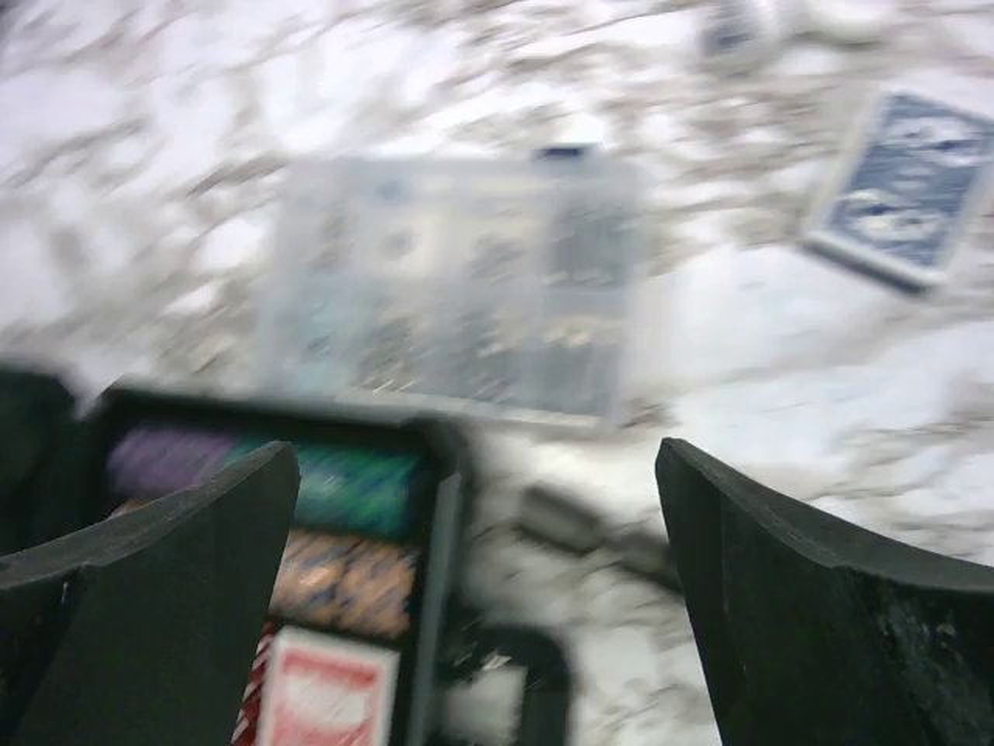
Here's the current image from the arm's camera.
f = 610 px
| camera depth of the red-backed card deck seen at (x=330, y=684) | 11.5 inches. |
| the blue card deck seen at (x=895, y=209) offset left or right | Right: 7.7 inches. |
| the black case seen at (x=53, y=477) lateral displacement | Left: 9.1 inches. |
| depth of the black case seen at (x=53, y=477) | 12.6 inches. |
